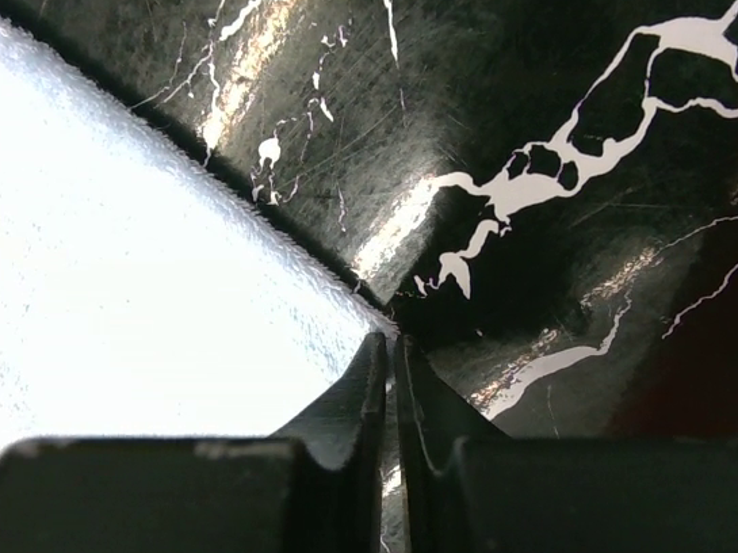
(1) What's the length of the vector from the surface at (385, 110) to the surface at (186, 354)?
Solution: 10 cm.
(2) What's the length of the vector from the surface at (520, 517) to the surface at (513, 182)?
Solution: 10 cm.
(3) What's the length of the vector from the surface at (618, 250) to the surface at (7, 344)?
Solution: 19 cm.
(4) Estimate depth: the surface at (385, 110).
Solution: 12 cm.
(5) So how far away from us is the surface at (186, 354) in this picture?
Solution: 17 cm.
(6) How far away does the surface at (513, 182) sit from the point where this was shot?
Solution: 12 cm.
